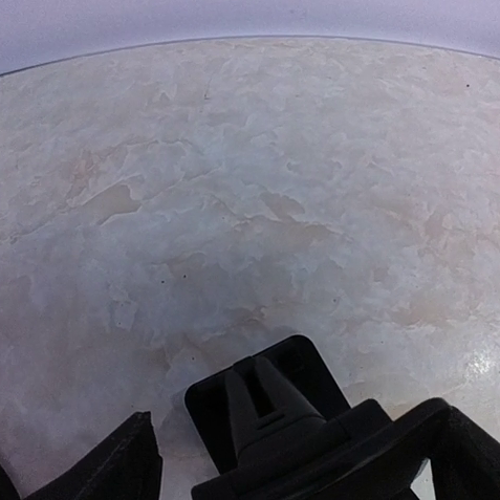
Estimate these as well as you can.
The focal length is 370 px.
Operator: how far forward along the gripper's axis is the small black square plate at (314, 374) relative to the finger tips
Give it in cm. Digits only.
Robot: 6.4
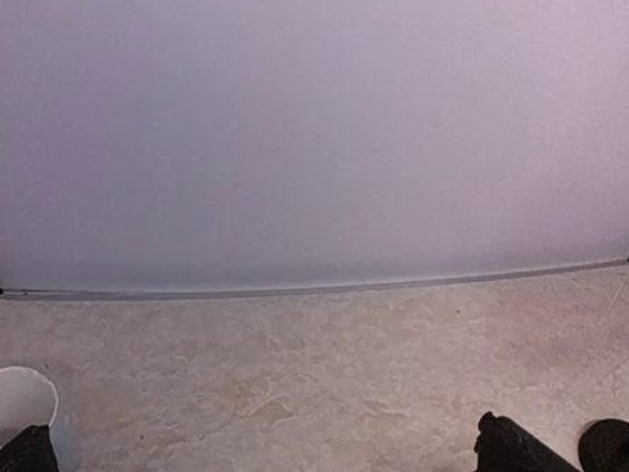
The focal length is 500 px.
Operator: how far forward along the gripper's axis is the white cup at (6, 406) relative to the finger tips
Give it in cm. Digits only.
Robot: 18.8
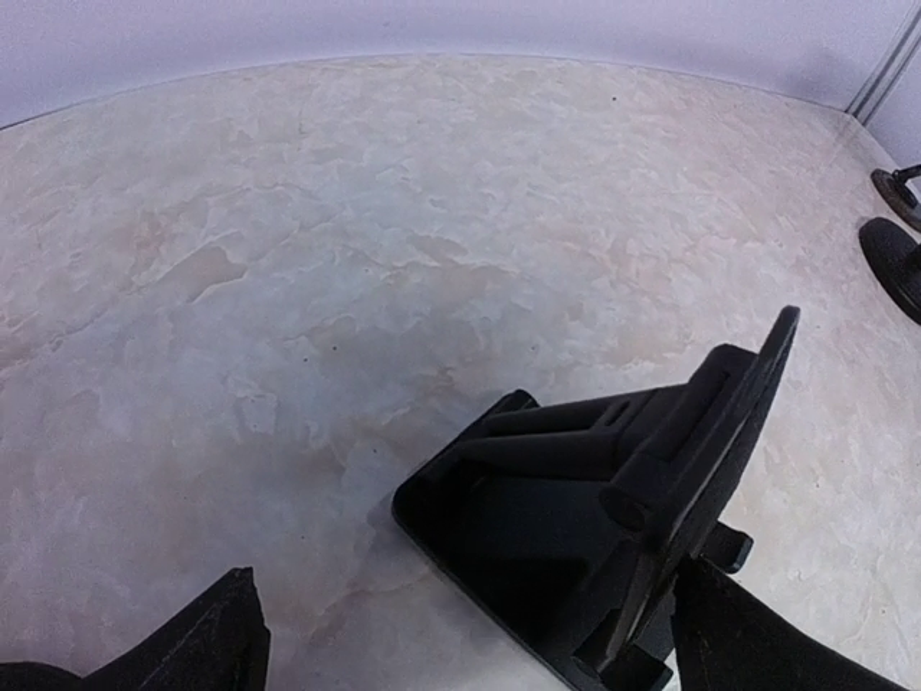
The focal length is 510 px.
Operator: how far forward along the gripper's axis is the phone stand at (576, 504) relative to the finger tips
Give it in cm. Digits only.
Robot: 6.7
